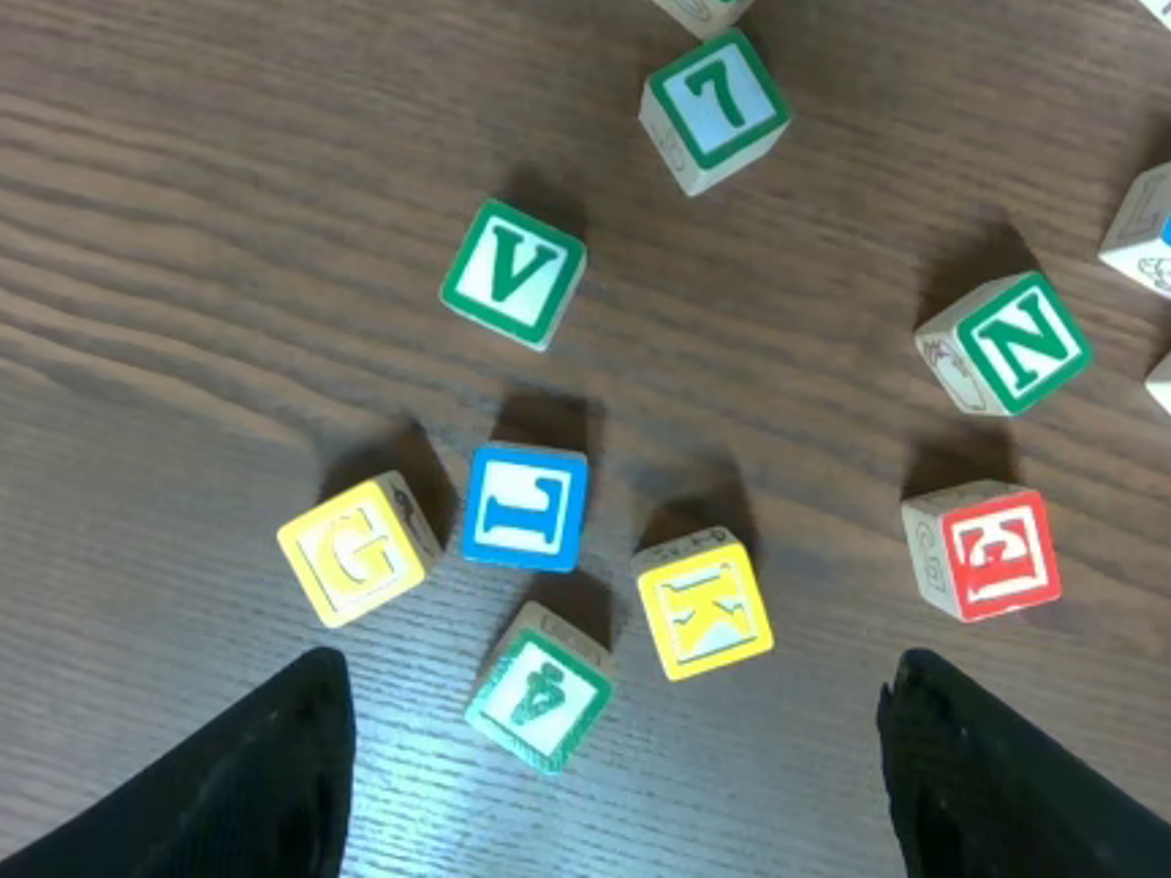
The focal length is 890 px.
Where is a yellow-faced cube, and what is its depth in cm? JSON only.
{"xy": [362, 547], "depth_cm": 23.1}
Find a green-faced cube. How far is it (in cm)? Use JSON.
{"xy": [1006, 349], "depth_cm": 23.7}
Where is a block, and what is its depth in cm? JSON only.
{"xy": [718, 115], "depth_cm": 23.6}
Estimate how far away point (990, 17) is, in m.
0.269
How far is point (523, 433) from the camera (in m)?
0.263
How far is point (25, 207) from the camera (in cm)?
25.9
